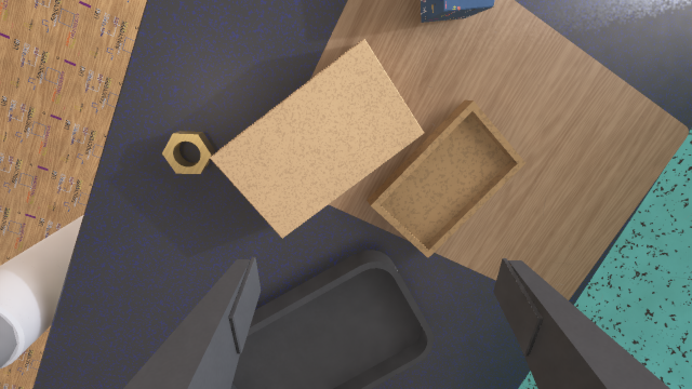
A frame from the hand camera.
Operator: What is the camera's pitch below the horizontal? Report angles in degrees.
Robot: approx. 71°
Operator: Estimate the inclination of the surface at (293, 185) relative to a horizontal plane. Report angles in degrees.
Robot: approx. 0°
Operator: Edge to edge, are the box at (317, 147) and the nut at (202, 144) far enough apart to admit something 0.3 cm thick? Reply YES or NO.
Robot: YES
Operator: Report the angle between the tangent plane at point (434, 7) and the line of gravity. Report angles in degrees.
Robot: approx. 0°
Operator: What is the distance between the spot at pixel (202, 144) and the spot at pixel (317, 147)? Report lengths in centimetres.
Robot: approx. 11.0 cm
